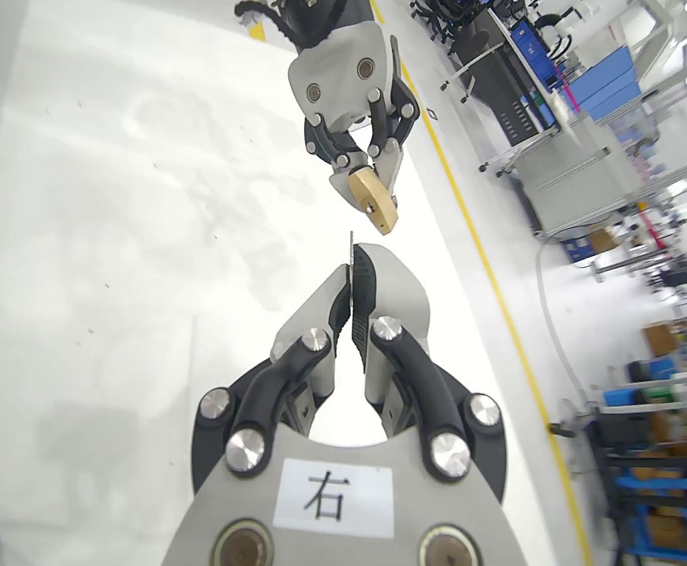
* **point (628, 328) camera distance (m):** 3.58
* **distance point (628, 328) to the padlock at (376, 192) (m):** 5.11
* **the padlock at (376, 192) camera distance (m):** 0.19
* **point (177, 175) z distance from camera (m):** 0.30
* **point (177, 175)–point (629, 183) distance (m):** 3.37
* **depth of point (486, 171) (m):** 2.72
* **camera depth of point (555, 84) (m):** 2.33
